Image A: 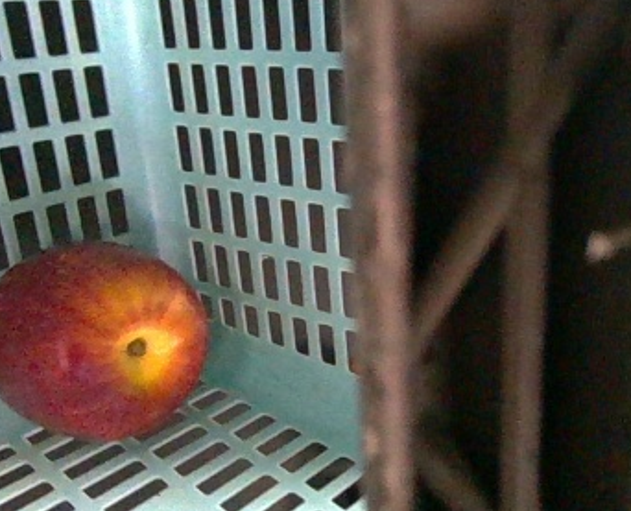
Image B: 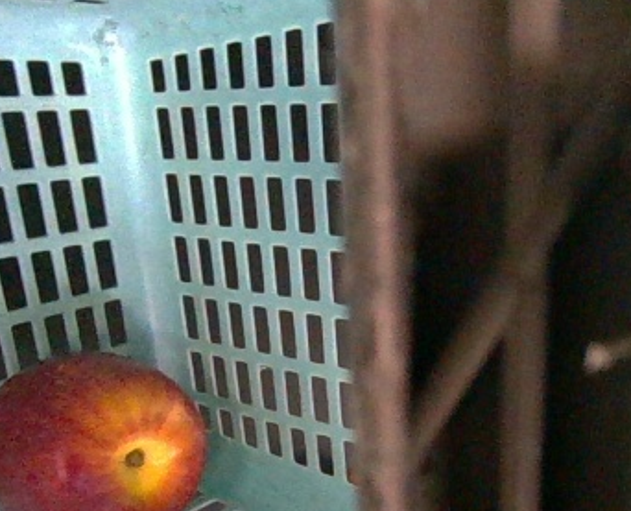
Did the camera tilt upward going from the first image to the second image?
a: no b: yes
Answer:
b
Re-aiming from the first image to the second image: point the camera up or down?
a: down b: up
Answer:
b
